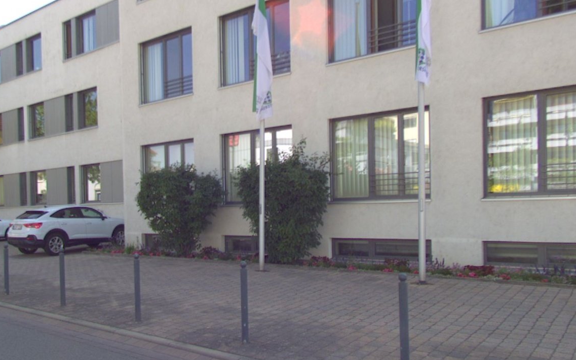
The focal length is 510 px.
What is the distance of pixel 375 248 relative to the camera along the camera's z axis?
11.9 m

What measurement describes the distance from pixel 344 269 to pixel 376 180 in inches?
98.8

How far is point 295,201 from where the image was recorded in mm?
11531

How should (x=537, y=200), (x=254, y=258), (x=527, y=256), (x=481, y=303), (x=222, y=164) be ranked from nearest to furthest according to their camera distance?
(x=481, y=303) < (x=537, y=200) < (x=527, y=256) < (x=254, y=258) < (x=222, y=164)

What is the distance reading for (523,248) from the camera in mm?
10913

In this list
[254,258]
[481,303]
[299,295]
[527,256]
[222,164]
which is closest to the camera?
[481,303]

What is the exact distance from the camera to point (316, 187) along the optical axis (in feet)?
36.4

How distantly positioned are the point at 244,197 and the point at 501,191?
5.38 meters

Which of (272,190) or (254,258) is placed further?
(254,258)

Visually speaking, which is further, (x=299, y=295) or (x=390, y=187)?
(x=390, y=187)

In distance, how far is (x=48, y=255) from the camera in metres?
14.8

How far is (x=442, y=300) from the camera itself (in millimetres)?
7671

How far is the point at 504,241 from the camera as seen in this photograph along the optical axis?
10562 millimetres

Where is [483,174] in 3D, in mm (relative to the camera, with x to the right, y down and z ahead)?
(3791, -78, 10695)

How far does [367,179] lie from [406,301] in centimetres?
511

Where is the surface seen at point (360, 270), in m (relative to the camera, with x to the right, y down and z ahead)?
(1.42, 1.76, 10.31)

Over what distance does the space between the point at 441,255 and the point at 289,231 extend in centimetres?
317

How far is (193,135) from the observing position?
1474 centimetres

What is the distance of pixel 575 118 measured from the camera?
409 inches

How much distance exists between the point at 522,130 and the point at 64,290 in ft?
30.9

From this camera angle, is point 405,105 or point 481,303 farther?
point 405,105

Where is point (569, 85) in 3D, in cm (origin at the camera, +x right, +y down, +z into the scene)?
(505, -165, 1021)

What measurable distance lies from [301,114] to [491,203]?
4729 mm
